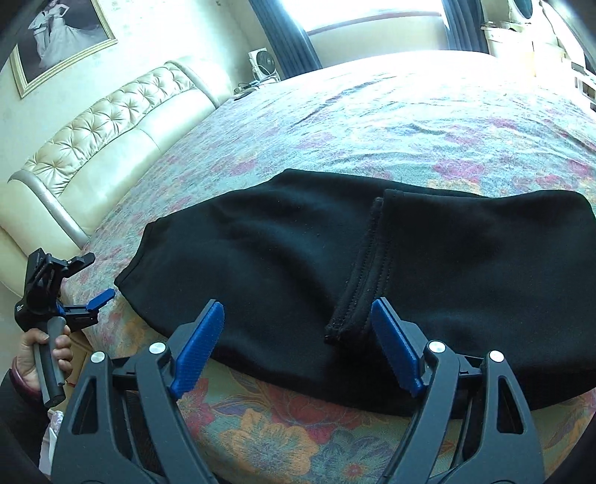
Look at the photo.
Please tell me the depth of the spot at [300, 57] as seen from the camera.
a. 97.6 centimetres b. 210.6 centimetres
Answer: b
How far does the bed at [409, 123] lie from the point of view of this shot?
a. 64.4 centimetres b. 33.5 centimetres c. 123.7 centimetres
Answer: b
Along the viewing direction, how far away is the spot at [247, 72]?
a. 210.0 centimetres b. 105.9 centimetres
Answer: a
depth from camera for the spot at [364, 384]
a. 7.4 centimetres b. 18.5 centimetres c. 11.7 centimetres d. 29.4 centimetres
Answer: c
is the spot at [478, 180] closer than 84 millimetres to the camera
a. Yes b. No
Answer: b
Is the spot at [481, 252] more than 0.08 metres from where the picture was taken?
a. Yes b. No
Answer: a
